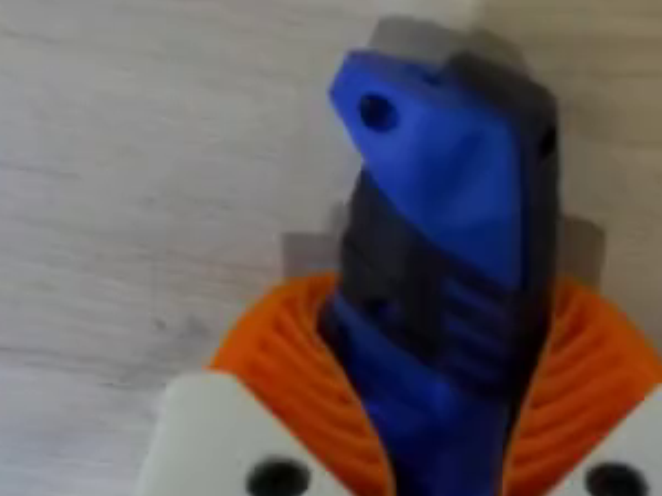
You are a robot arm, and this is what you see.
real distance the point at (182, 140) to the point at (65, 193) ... 3 cm
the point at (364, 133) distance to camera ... 16 cm
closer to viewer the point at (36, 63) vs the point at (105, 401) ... the point at (36, 63)
